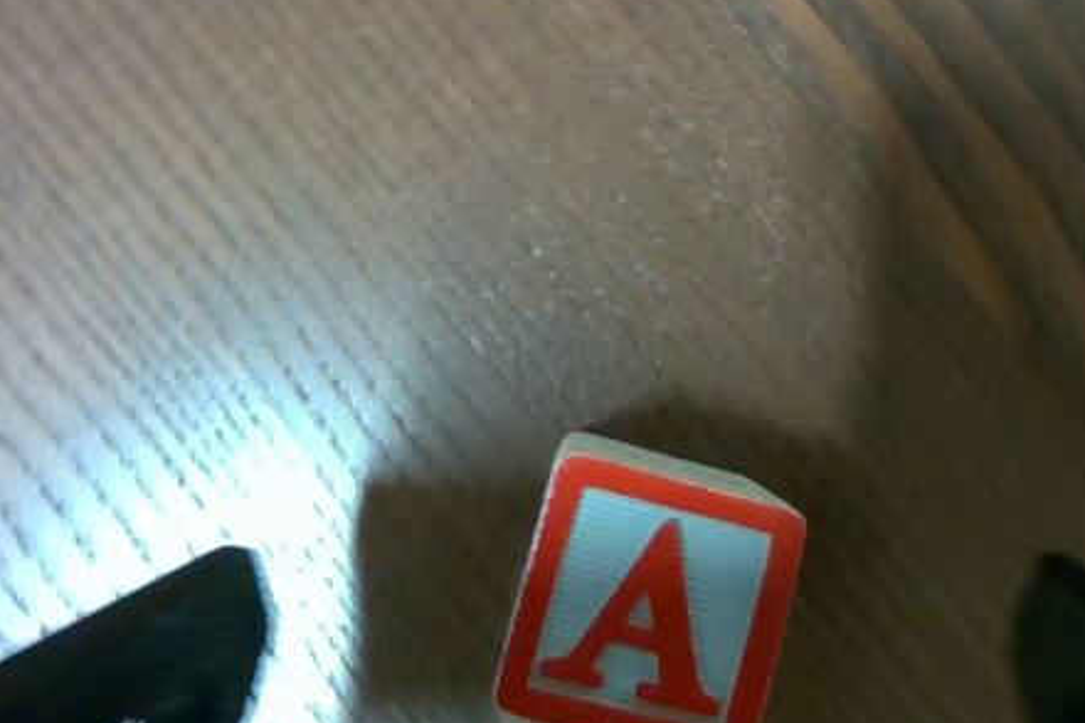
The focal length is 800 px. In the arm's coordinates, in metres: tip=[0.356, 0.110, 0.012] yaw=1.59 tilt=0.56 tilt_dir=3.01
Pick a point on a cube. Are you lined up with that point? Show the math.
Cube: pixel (642, 647)
Where the gripper would land: (626, 595)
Offset right in the image ≈ 0.001 m
Offset up in the image ≈ -0.004 m
Image right, in the arm's axes = (cos(yaw), sin(yaw)) = (cos(1.59), sin(1.59)) = (-0.019, 1.000)
Image up, in the arm's axes = (-sin(yaw), cos(yaw)) = (-1.000, -0.019)
Move = offset right × image right + offset up × image up = 0.001 × (-0.019, 1.000) + (-0.004) × (-1.000, -0.019) = (0.004, 0.001) m
New position = tip + move = (0.356, 0.110) + (0.004, 0.001) = (0.360, 0.111) m
Distance to move = √(0.004² + 0.001²) = 0.004 m
Lined up (within 0.02 m)? 0.004 < 0.02, so yes
